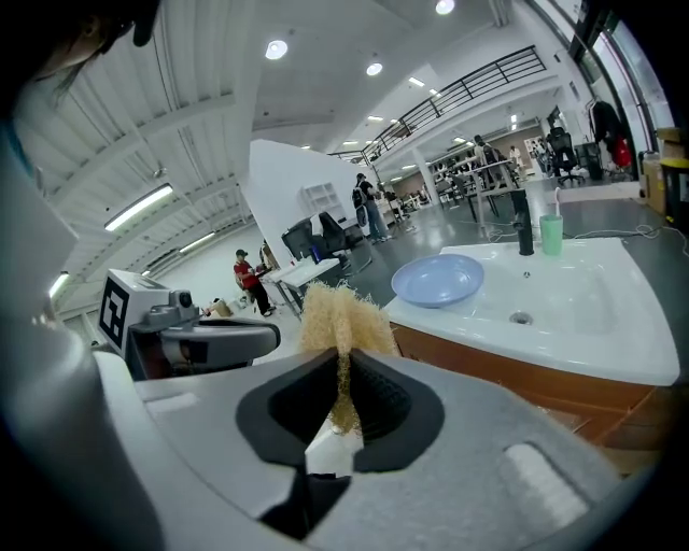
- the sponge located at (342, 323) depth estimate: 0.1 meters
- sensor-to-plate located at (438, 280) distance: 0.4 meters
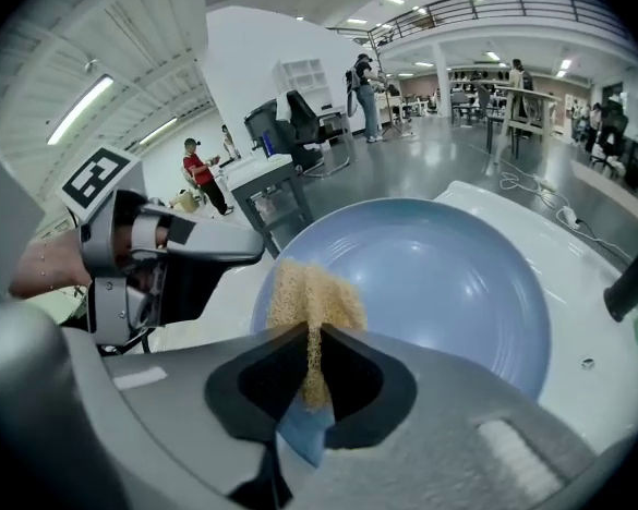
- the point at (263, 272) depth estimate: 1.4 meters
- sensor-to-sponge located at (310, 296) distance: 0.1 meters
